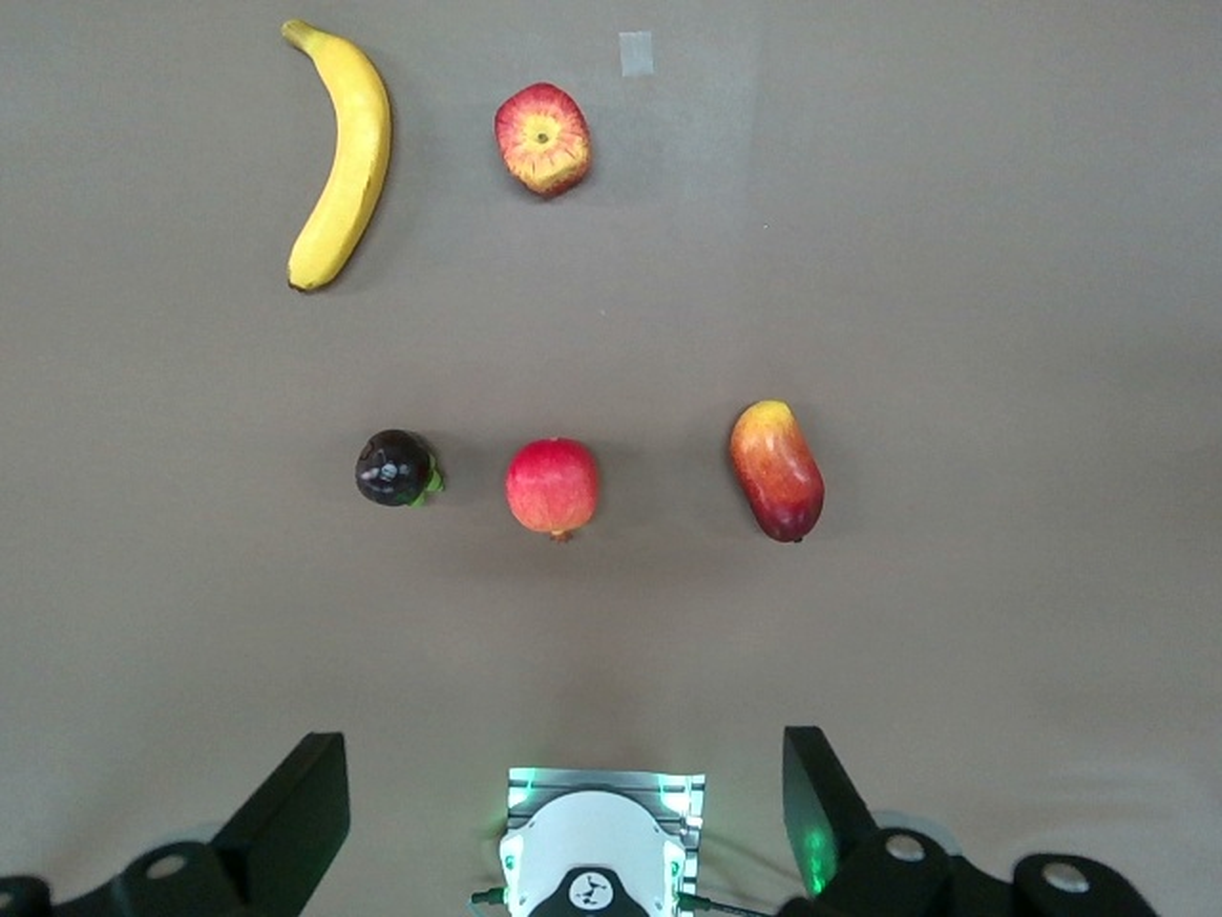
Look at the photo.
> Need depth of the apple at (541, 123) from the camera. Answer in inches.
about 20.3in
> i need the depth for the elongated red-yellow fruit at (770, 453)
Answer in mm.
about 597mm
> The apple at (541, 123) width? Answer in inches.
about 2.4in
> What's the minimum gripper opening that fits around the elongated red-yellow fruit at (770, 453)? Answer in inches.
about 2.4in
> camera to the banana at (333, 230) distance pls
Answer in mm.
about 563mm
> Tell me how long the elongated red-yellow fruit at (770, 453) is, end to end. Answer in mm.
about 115mm
